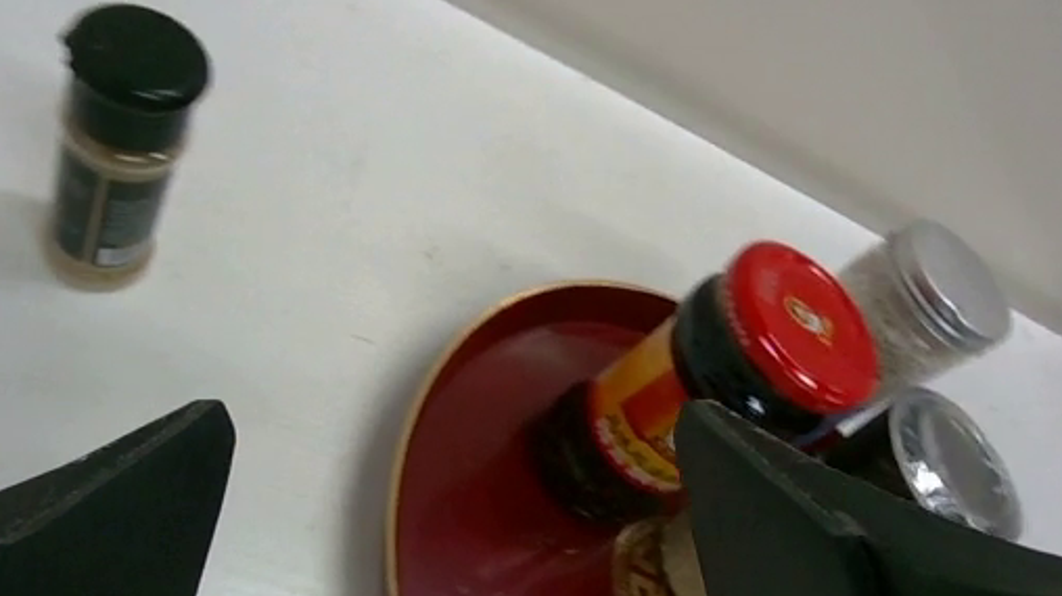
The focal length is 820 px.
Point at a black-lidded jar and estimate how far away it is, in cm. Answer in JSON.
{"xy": [136, 61], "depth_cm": 23.6}
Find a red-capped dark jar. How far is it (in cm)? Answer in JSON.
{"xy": [768, 339], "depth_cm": 26.2}
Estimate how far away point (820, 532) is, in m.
0.09
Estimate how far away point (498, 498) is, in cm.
34.3
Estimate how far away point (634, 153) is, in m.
0.54
